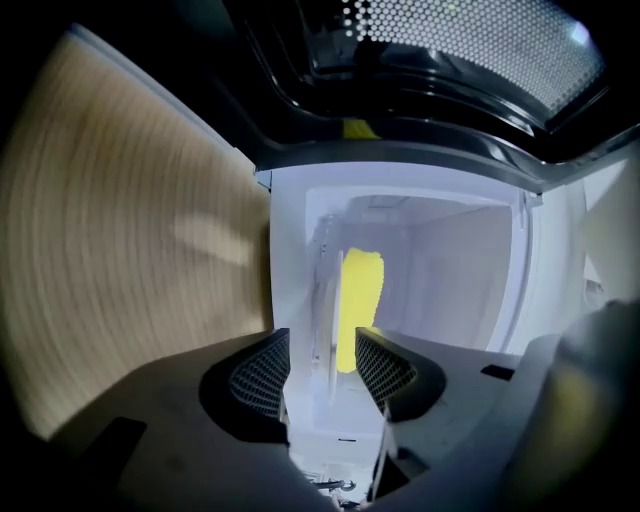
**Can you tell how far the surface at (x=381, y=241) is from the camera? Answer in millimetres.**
311 millimetres

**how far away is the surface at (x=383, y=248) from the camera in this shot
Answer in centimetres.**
31.2 centimetres

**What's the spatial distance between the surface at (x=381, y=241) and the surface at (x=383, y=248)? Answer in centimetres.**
1.6 centimetres

